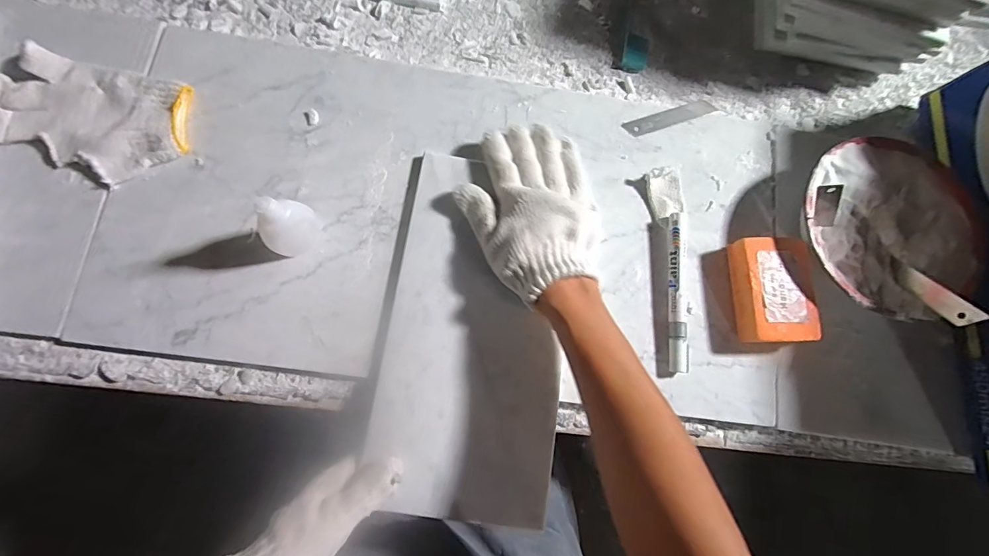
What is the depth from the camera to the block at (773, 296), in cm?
38.7
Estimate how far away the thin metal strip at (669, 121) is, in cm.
44.2
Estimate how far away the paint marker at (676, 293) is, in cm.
38.7
